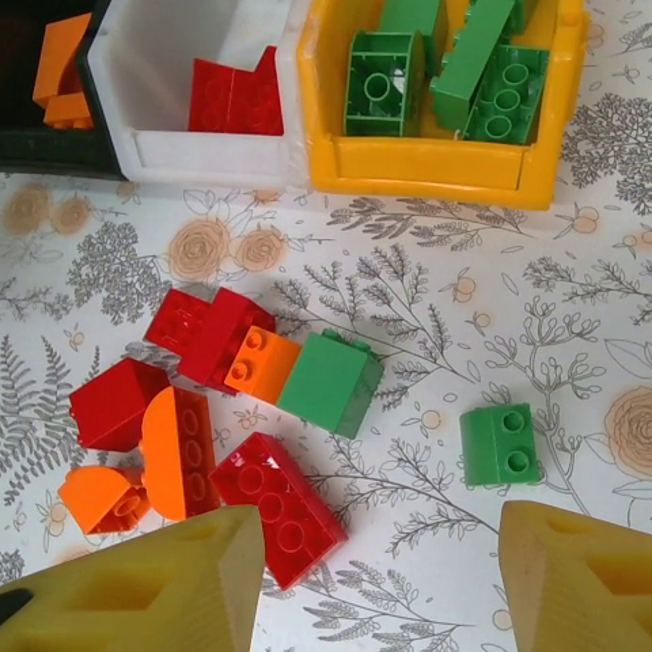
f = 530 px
Would a line sliding down from the top of the photo reach the green brick at (504, 112) before the orange brick at (264, 363)?
Options: no | yes
Answer: yes
From the viewpoint of someone facing the lens, which side is the orange brick at (264, 363) on when compared to the green brick at (504, 112), right or left?
Options: right | left
Answer: right
Tap the green brick at (504, 112) on its left side, camera view. Does the green brick at (504, 112) end up closer or farther, relative to the orange brick at (264, 363)?
Options: closer | farther
Answer: farther
Sorting by position in the frame with the lowest in the image listed first, which of the green brick at (504, 112) or the orange brick at (264, 363) comes first?
Options: the green brick | the orange brick
Answer: the orange brick
